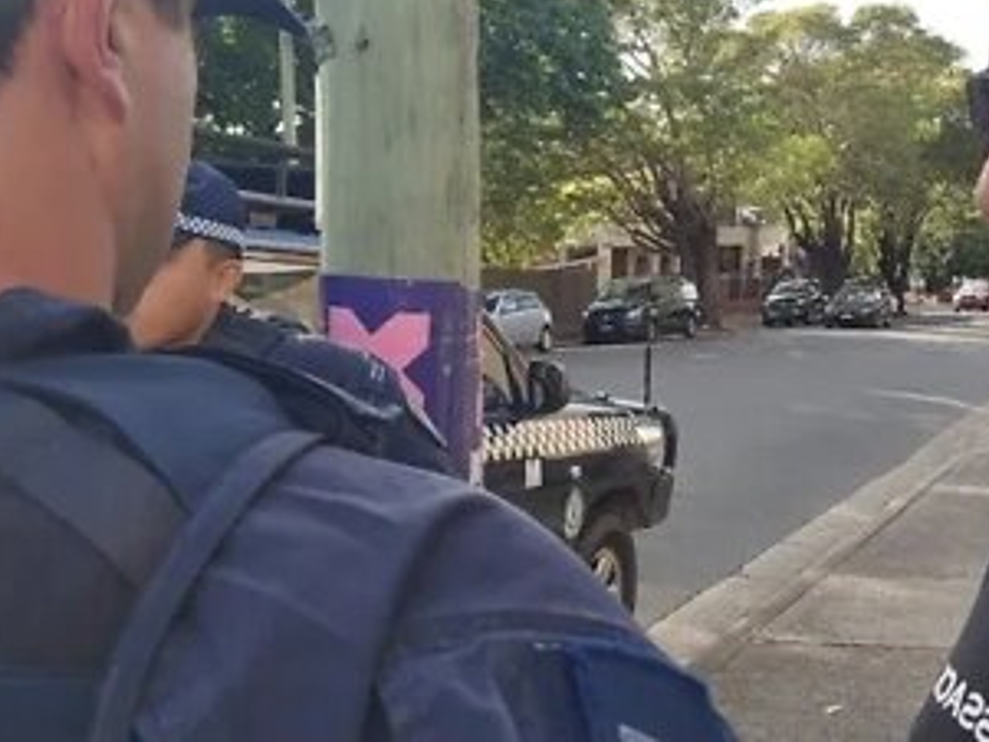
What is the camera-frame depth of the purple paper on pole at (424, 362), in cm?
290.2
